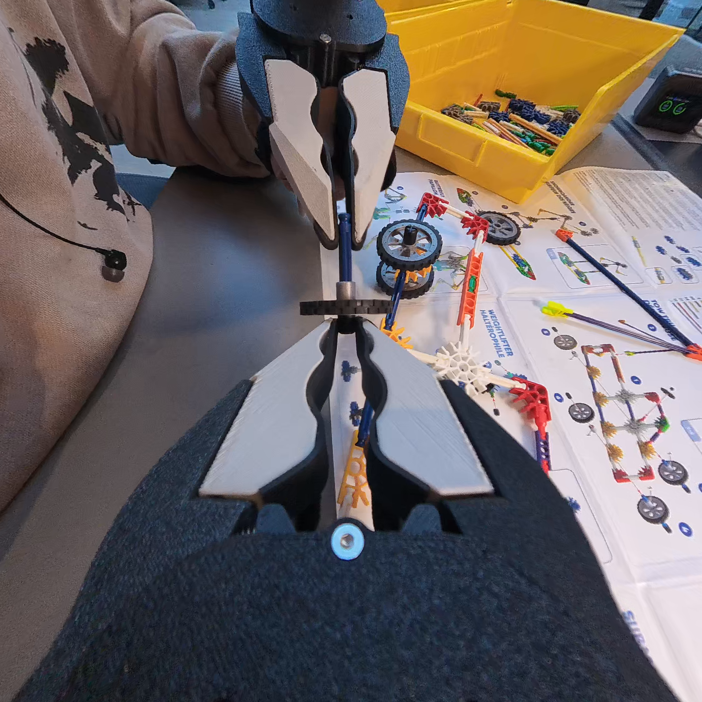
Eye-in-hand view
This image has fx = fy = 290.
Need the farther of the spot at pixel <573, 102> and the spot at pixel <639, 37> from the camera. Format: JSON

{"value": "spot at pixel <573, 102>"}

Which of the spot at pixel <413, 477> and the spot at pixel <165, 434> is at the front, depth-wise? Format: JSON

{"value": "spot at pixel <413, 477>"}

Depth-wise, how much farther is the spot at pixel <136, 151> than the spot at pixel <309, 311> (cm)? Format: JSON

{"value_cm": 18.1}

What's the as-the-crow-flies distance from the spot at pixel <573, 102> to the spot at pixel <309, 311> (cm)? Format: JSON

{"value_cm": 56.5}

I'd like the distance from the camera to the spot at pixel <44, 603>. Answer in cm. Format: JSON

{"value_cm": 13.3}

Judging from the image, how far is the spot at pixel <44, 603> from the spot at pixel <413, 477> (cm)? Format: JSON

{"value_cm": 18.7}

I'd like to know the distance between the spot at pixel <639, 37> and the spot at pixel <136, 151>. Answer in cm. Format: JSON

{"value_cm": 60.2}

